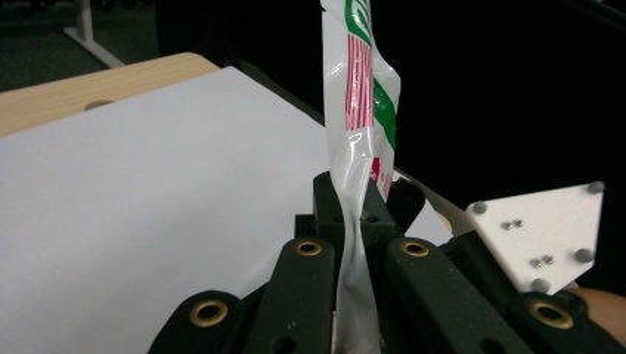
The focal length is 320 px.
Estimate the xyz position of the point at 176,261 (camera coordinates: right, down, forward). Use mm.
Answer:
(-136, 84, 316)

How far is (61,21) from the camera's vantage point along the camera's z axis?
5.547 feet

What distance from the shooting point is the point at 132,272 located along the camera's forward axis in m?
0.295

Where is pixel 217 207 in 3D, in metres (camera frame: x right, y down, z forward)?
(-0.113, 0.036, 0.379)

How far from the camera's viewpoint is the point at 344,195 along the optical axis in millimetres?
91

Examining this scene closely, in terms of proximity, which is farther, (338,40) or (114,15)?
(114,15)

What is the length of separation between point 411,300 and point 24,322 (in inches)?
12.31

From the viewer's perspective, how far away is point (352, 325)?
7.9 cm

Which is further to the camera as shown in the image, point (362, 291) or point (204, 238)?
point (204, 238)

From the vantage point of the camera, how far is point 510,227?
0.155m

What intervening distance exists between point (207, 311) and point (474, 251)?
0.503 feet

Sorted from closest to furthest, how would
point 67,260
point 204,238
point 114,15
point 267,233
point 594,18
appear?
point 67,260 → point 204,238 → point 267,233 → point 594,18 → point 114,15

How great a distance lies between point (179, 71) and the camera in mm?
575

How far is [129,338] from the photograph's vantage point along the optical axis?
0.258m

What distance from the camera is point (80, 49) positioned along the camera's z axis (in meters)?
1.592

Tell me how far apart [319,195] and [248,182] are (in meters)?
0.336

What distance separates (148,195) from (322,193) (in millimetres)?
319

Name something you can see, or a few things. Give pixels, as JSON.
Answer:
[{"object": "pouch film", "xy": [360, 148]}]
